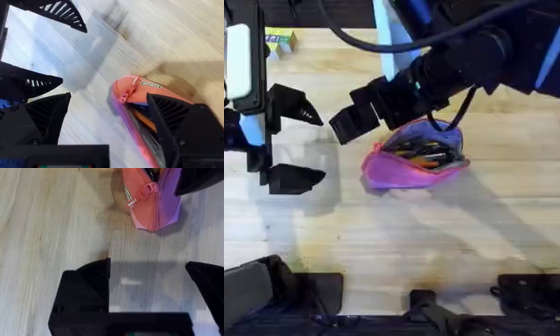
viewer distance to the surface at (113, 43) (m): 0.357
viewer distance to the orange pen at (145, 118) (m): 0.300
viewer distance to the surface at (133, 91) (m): 0.271
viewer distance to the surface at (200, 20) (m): 0.306
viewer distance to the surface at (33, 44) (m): 0.421
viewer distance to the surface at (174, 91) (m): 0.328
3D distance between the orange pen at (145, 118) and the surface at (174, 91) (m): 0.082
